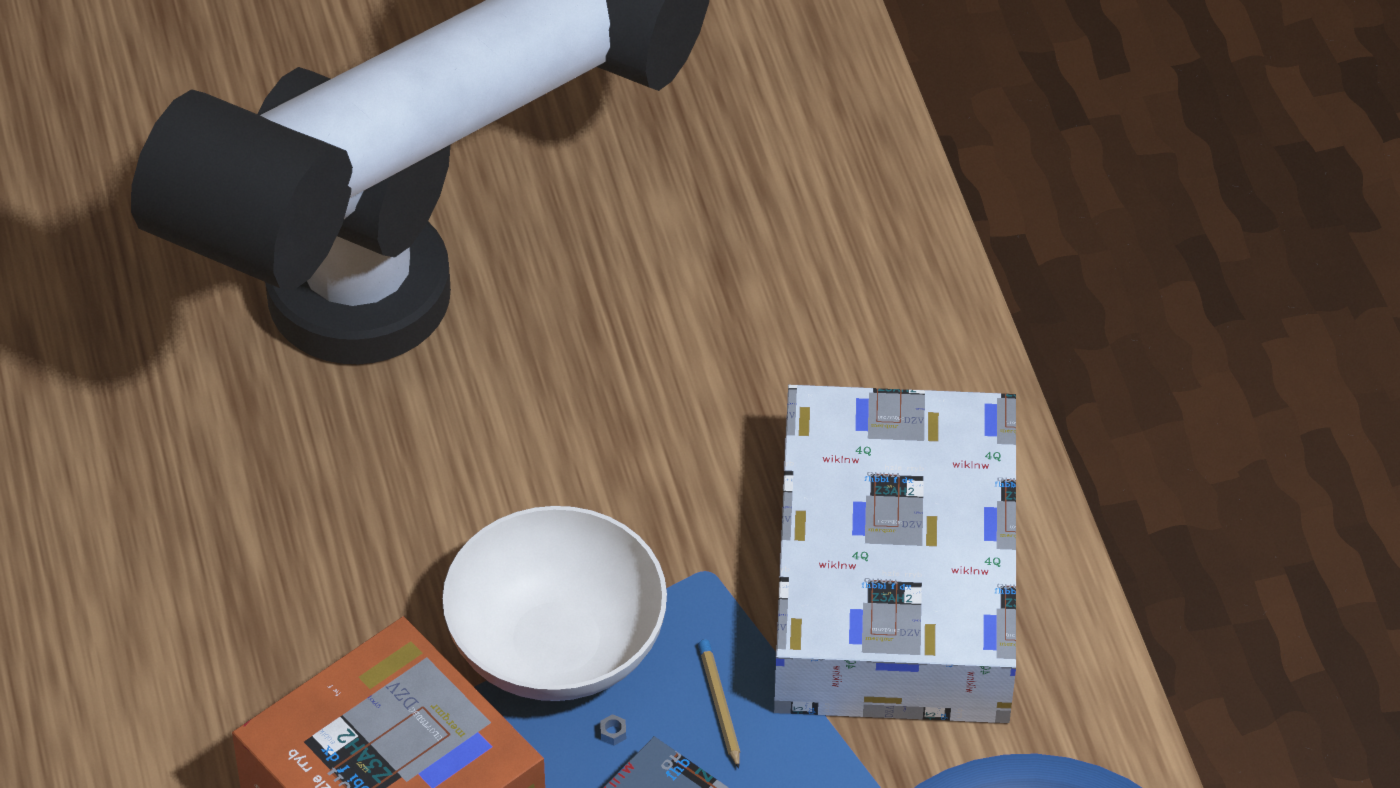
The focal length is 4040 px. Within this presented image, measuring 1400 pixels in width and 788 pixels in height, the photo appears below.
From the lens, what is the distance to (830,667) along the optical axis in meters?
2.54

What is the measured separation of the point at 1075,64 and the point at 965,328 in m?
1.20

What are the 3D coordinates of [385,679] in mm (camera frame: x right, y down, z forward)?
(-196, 178, 2512)

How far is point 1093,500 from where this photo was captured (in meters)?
3.61

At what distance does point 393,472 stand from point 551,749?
247 millimetres

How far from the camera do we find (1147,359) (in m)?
3.71

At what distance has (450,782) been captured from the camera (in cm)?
246.6

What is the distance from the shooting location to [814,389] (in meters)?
2.66

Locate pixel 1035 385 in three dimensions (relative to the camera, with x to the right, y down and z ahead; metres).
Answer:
(0.228, -0.006, 2.750)

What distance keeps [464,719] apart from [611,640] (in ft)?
0.50

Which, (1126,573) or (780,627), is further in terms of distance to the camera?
(1126,573)

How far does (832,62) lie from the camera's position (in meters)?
2.93

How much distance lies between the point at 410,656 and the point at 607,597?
0.16 meters

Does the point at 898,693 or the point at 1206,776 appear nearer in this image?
the point at 898,693

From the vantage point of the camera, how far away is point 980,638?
2541 millimetres

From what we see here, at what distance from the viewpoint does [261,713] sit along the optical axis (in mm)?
2496
